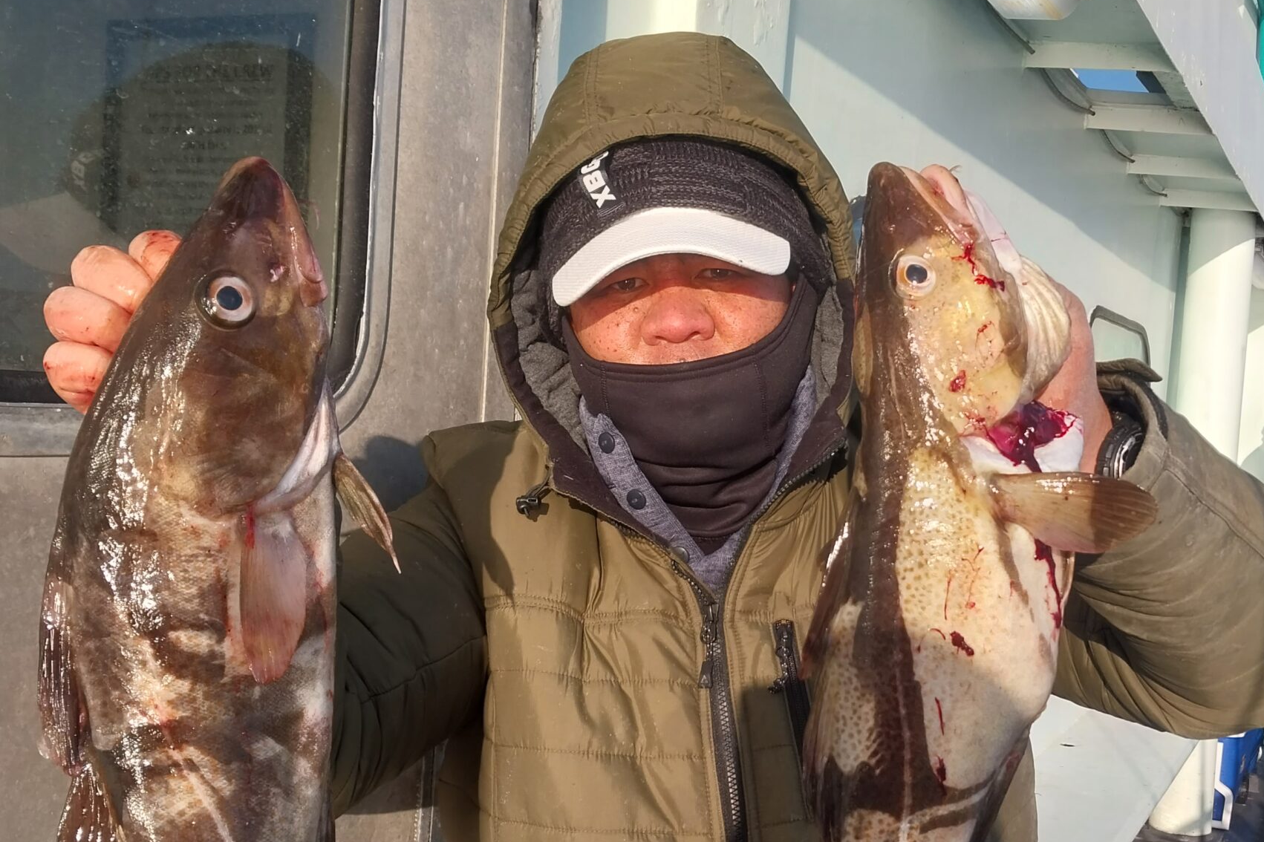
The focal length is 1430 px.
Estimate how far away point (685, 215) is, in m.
0.927
